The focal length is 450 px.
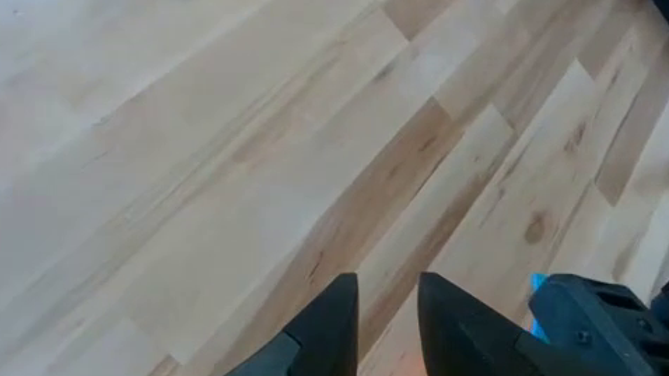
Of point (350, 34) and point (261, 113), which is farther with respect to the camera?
point (350, 34)

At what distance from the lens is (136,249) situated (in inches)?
10.35

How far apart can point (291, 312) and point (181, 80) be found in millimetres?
165

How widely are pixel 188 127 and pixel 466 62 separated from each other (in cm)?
25.4

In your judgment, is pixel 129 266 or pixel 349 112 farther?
pixel 349 112

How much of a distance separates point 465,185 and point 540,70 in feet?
0.558

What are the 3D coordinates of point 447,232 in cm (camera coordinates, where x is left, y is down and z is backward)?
(-9.0, 3.6, -35.8)

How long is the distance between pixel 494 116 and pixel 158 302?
1.042ft

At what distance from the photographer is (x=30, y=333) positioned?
0.763ft

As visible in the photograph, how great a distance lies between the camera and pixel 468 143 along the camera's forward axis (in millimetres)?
390

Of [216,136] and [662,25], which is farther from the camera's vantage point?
[662,25]

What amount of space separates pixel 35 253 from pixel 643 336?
0.914 ft

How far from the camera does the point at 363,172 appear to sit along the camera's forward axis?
338 millimetres

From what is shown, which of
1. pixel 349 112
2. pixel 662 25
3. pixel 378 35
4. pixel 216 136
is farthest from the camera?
pixel 662 25

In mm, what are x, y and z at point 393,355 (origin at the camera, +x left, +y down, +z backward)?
(-42, 119, -313)

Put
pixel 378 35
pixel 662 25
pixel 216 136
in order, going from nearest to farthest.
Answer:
pixel 216 136
pixel 378 35
pixel 662 25

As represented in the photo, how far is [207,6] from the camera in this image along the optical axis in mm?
317

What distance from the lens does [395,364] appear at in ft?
1.024

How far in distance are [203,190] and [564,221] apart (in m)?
0.329

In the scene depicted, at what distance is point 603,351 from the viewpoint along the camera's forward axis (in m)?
0.138

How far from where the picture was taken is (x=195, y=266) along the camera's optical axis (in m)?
0.274

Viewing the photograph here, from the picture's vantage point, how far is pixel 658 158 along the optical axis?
51.2 centimetres

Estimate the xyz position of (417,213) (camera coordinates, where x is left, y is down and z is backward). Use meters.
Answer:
(-0.065, 0.020, -0.350)
